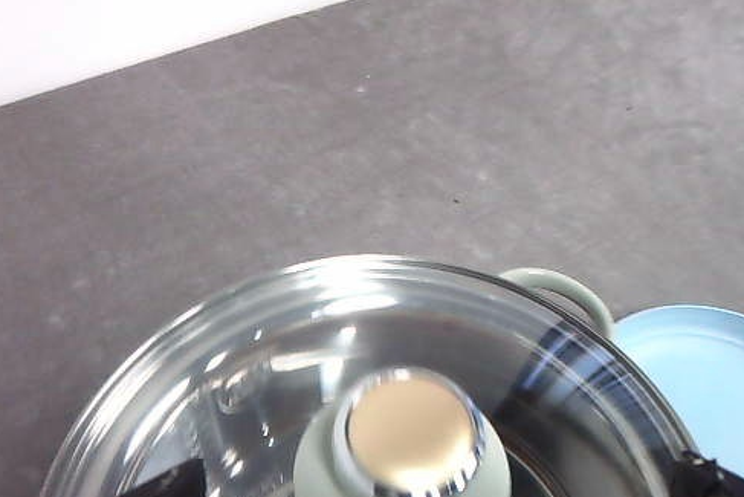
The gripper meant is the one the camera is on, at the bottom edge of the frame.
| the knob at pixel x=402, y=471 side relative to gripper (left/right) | Left |
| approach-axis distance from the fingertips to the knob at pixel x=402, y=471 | 6 centimeters |
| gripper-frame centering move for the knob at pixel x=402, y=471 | 1 centimeter left and 4 centimeters down |
